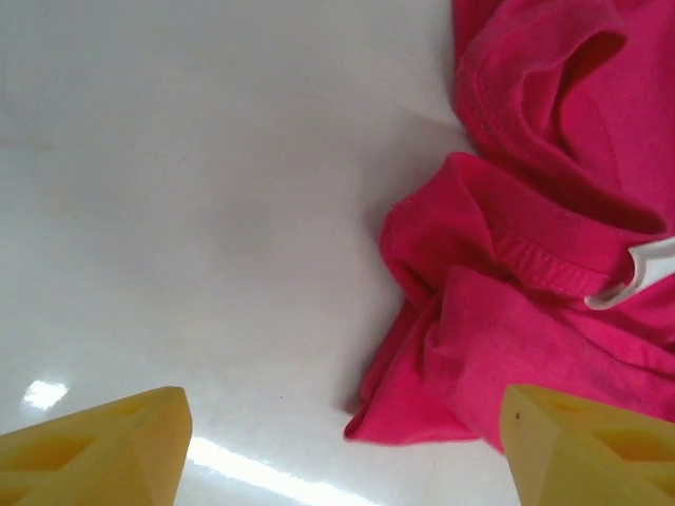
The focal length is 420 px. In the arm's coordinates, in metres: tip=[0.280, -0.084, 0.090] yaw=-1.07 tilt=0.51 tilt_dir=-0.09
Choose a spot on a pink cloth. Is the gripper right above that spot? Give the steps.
Pink cloth: pixel (519, 231)
Going straight down, the gripper lands at: (290, 337)
Error right in the image: about 0.078 m
Error up in the image: about 0.041 m
Image right, in the arm's axes = (cos(yaw), sin(yaw)) = (cos(-1.07), sin(-1.07)) = (0.480, -0.877)
Image up, in the arm's axes = (-sin(yaw), cos(yaw)) = (0.877, 0.480)
Move = error right * image right + error up * image up = 0.078 * (0.480, -0.877) + 0.041 * (0.877, 0.480) = (0.073, -0.049) m
Goal = tip + move = (0.280, -0.084) + (0.073, -0.049) = (0.353, -0.133) m
Length of the move = sqrt(0.073^2 + (-0.049)^2) = 0.088 m
Lined up (within 0.02 m)? 0.088 >= 0.02, so no
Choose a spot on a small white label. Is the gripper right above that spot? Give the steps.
Small white label: pixel (652, 257)
Going straight down, the gripper lands at: (290, 337)
Error right in the image: about 0.105 m
Error up in the image: about 0.031 m
Image right, in the arm's axes = (cos(yaw), sin(yaw)) = (cos(-1.07), sin(-1.07)) = (0.480, -0.877)
Image up, in the arm's axes = (-sin(yaw), cos(yaw)) = (0.877, 0.480)
Move = error right * image right + error up * image up = 0.105 * (0.480, -0.877) + 0.031 * (0.877, 0.480) = (0.078, -0.077) m
Goal = tip + move = (0.280, -0.084) + (0.078, -0.077) = (0.358, -0.161) m
Length of the move = sqrt(0.078^2 + (-0.077)^2) = 0.110 m
Lined up (within 0.02 m)? 0.110 >= 0.02, so no
